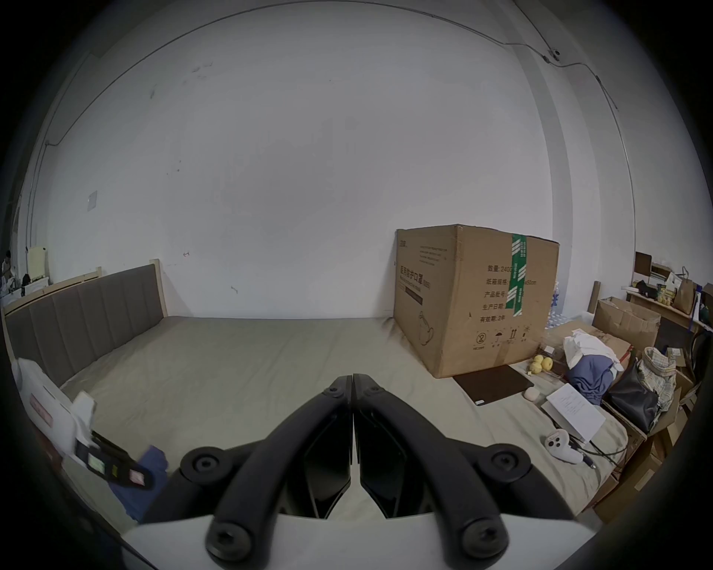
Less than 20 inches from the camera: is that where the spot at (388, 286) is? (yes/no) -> No.
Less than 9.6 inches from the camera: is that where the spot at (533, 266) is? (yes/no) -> No.
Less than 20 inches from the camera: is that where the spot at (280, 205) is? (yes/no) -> No.
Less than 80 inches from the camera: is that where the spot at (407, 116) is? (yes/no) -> Yes.
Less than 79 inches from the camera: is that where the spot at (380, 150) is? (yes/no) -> Yes.
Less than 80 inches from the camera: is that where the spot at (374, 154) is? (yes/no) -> Yes.
